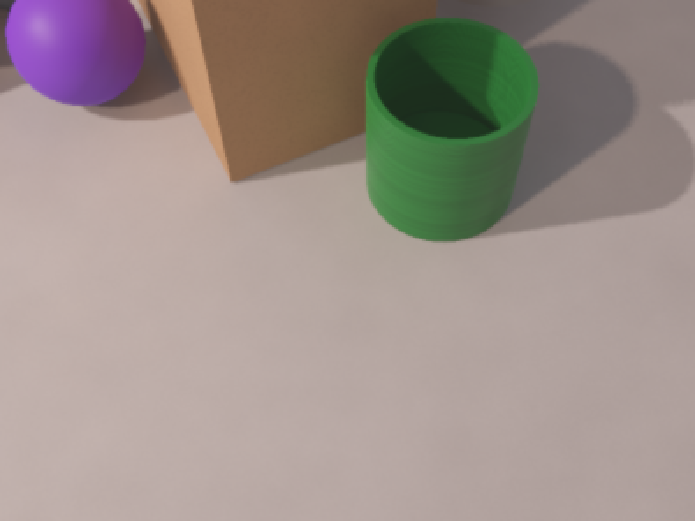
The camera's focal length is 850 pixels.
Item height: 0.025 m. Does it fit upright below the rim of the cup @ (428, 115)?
Yes.

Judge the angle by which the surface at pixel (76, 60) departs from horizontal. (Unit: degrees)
65

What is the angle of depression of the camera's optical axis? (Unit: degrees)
59

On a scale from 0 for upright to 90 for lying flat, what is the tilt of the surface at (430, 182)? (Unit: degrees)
0

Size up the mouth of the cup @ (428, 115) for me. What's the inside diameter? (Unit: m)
0.044

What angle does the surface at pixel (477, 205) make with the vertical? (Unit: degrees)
0

